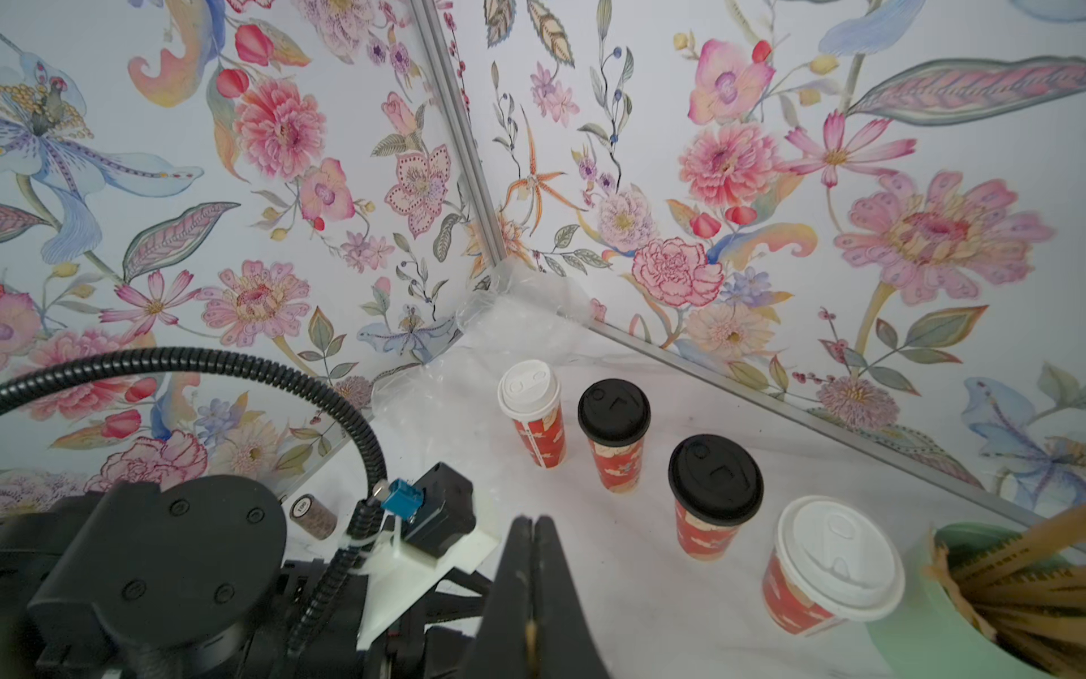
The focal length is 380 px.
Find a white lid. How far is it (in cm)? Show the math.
Position in the image: (839, 557)
Endpoints: (807, 595), (872, 522)
Size in the image = sqrt((872 - 807)^2 + (595 - 522)^2) = 98 px
Physical size ≈ 8.3 cm
Depth = focal length * physical size / size in the image = 380 * 8.3 / 98 = 32.2 cm
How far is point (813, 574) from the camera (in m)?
0.317
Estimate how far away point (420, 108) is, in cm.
71.2
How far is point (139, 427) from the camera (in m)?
0.563
